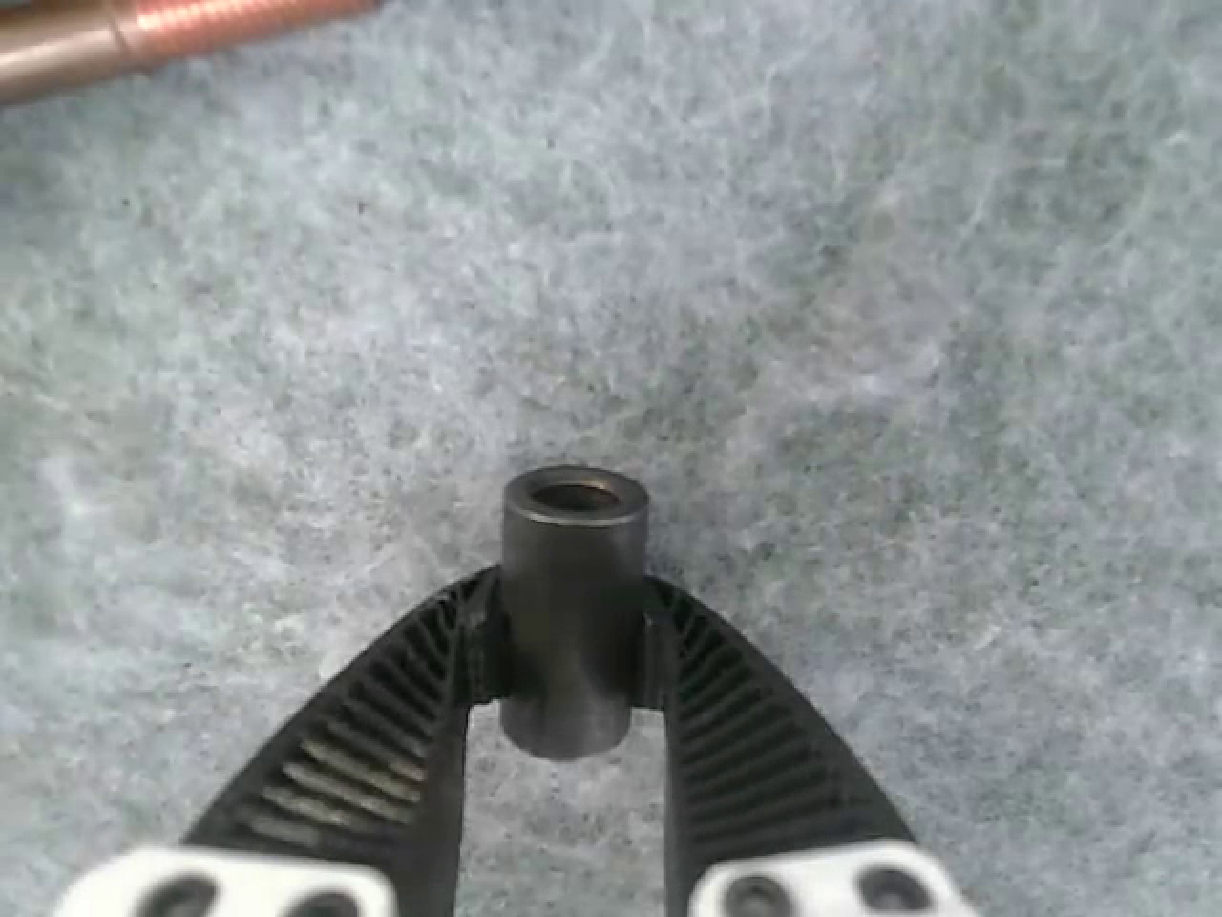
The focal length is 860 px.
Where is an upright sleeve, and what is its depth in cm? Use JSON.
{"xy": [575, 545], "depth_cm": 10.6}
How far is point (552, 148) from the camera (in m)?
0.115
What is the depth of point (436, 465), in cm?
12.6
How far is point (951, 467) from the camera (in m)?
0.127
